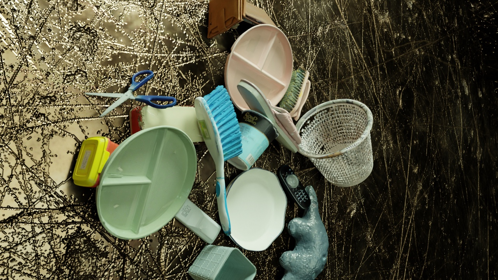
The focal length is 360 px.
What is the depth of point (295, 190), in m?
0.992
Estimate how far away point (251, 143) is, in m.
0.818
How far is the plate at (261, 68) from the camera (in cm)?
91.3
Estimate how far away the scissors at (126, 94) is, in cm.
70.0
